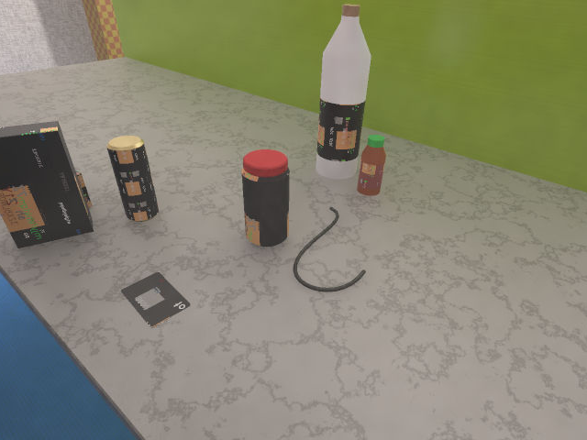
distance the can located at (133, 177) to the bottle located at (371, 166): 40.6 cm
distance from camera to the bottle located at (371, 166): 68.1 cm
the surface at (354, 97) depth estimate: 67.7 cm
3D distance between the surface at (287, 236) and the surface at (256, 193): 10.4 cm
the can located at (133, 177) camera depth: 58.0 cm
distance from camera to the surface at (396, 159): 85.3 cm
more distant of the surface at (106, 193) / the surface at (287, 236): The surface at (106, 193)
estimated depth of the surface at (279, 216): 54.9 cm
